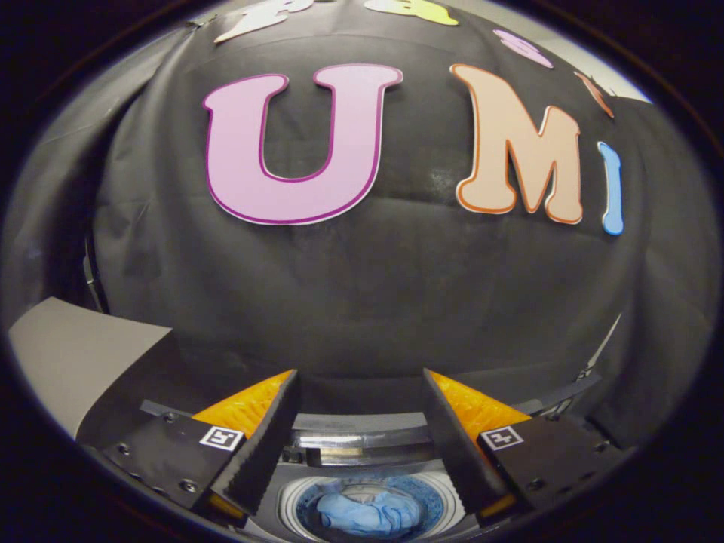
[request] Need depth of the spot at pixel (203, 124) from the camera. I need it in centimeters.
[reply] about 25.0 centimeters
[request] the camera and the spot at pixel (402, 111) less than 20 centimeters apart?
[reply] no
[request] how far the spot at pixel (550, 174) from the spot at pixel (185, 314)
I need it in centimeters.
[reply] about 70.2 centimeters
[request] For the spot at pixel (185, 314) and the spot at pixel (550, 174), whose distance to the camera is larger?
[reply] the spot at pixel (185, 314)
